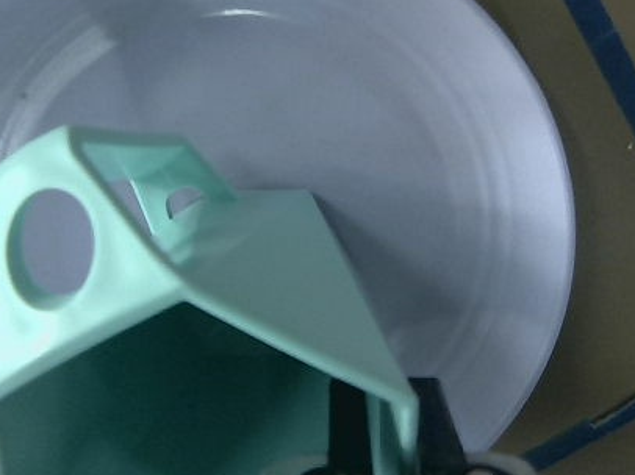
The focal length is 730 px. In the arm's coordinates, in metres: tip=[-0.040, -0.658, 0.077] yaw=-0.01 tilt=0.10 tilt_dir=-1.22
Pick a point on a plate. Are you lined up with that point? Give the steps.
Plate: pixel (387, 67)
Going straight down, the gripper lands at: (385, 423)
Error right in the image ≈ 0.008 m
Error up in the image ≈ 0.072 m
Image right, in the arm's axes = (cos(yaw), sin(yaw)) = (cos(-0.01), sin(-0.01)) = (1.000, -0.010)
Image up, in the arm's axes = (-sin(yaw), cos(yaw)) = (0.010, 1.000)
Move = error right · image right + error up · image up = 0.008 · (1.000, -0.010) + 0.072 · (0.010, 1.000) = (0.009, 0.072) m
New position = tip + move = (-0.040, -0.658) + (0.009, 0.072) = (-0.031, -0.586) m
Length of the move = √(0.009² + 0.072²) = 0.073 m
Lined up (within 0.02 m)? 0.073 ≥ 0.02, so no
